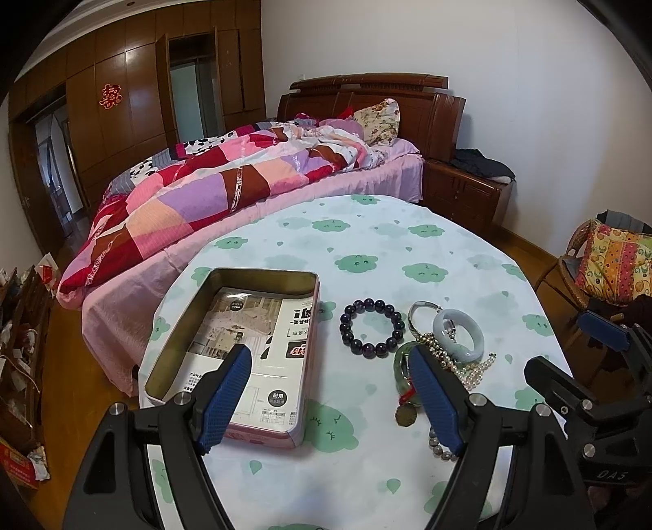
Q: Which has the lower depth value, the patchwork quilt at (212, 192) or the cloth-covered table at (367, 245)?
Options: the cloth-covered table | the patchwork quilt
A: the cloth-covered table
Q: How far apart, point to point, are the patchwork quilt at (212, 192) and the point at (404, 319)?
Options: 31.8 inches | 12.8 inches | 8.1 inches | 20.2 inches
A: 31.8 inches
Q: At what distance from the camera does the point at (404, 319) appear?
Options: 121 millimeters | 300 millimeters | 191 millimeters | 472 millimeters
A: 300 millimeters
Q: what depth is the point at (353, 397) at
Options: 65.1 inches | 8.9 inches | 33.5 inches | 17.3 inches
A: 8.9 inches
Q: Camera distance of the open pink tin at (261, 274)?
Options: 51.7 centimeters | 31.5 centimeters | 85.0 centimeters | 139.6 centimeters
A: 31.5 centimeters
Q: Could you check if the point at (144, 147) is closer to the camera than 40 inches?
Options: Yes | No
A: No
